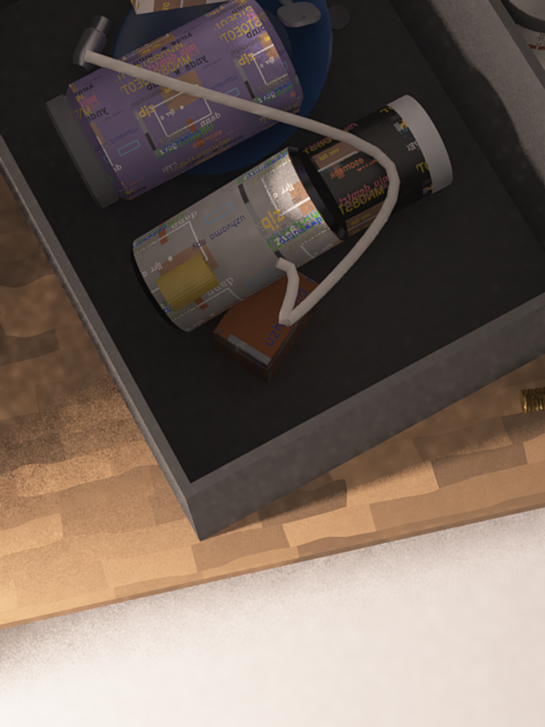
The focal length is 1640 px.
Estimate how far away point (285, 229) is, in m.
0.971
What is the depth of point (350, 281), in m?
1.091
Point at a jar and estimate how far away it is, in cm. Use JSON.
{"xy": [169, 125], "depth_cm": 100.6}
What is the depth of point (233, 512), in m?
1.013
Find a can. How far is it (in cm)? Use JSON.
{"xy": [243, 236], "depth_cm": 97.5}
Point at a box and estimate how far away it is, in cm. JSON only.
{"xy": [260, 329], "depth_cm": 103.2}
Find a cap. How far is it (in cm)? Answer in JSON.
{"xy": [187, 282], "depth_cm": 96.0}
